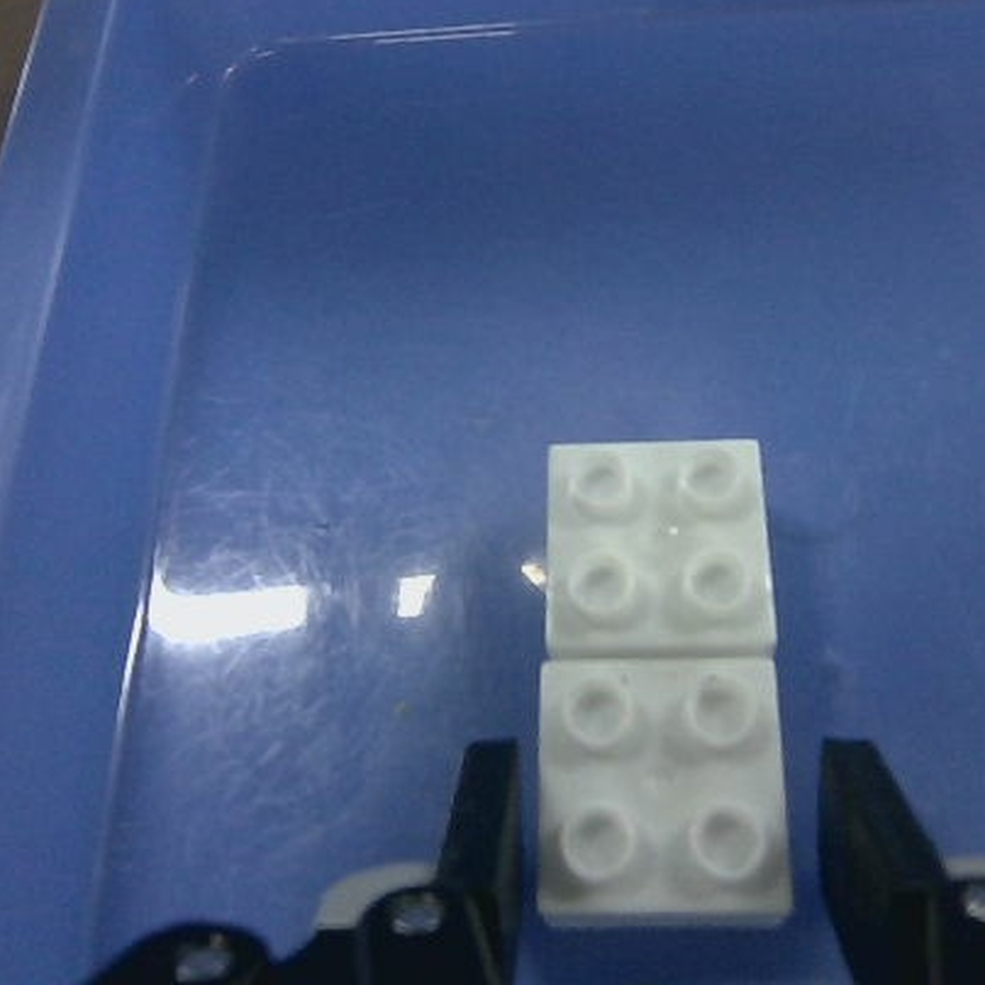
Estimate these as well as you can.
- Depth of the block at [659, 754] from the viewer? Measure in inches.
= 5.8
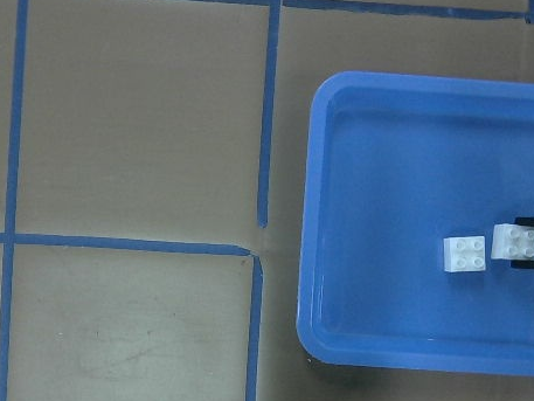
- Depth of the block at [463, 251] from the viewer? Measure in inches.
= 19.6
